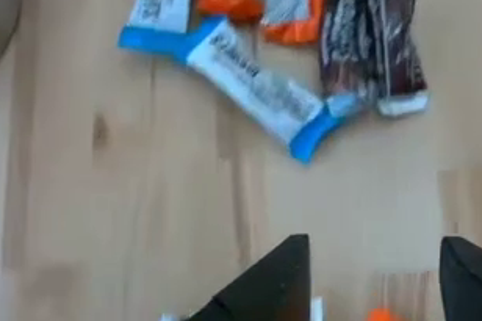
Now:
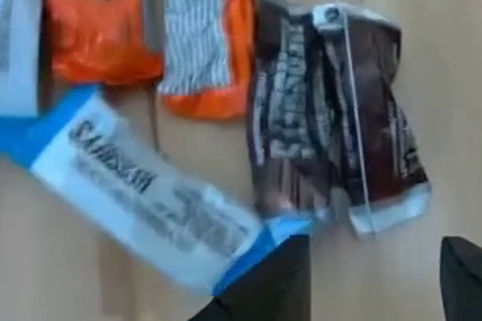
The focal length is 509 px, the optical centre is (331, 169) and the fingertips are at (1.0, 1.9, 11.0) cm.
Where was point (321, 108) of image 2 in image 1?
[363, 37]
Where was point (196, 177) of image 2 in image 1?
[284, 72]
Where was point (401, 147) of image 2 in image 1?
[411, 64]
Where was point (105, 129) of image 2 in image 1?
[230, 40]
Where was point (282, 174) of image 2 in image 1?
[339, 71]
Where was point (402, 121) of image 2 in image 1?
[413, 48]
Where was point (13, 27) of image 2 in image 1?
out of view
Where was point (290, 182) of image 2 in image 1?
[343, 75]
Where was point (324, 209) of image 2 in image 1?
[364, 91]
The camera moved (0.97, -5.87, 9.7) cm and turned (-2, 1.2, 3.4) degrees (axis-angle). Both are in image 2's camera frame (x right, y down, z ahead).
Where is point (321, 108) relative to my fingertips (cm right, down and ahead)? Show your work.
Same point in image 1: (363, 37)
Lens distortion: small
Without the rotation = (363, 37) rotated by (2, -1.2, -3.4) degrees = (344, 17)
Disparity in y = 17 - 108 = -91 px
Pixels from centre = 17 - 169 = -152 px
Depth = (focal length * move down - pixels from centre * move ahead) / disparity = (509 * (-5.87) - (-152) * 9.7) / (-91) = (-2987.83 - (-1474.4)) / (-91) = -1513.43 / (-91) = 16.6 cm
Right of the camera = (x - centre x) * depth / focal length = (321 - 331) * 16.6 / 509 = -0.3 cm
Down from the camera = (y - centre y) * depth / focal length = (108 - 169) * 16.6 / 509 = -2.0 cm
From the fingertips = (right, down, depth) - fingertips = (-0.3, -2.0, 16.6) - (1.0, 1.9, 11.0) = (-1.3, -3.9, 5.6) cm
Between the fingers? no
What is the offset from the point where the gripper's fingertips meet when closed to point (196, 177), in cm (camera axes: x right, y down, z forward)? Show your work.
Same point in image 1: (284, 72)
Lens distortion: small
Without the rotation = (284, 72) rotated by (2, -1.2, -3.4) degrees = (267, 57)
Disparity in y = 57 - 177 = -120 px
Pixels from centre = 57 - 169 = -112 px
Depth = (focal length * move down - pixels from centre * move ahead) / disparity = (509 * (-5.87) - (-112) * 9.7) / (-120) = (-2987.83 - (-1086.4)) / (-120) = -1901.43 / (-120) = 15.8 cm
Right of the camera = (x - centre x) * depth / focal length = (196 - 331) * 15.8 / 509 = -4.2 cm
Down from the camera = (y - centre y) * depth / focal length = (177 - 169) * 15.8 / 509 = 0.2 cm
From the fingertips = (right, down, depth) - fingertips = (-4.2, 0.2, 15.8) - (1.0, 1.9, 11.0) = (-5.2, -1.7, 4.8) cm
Between the fingers? no
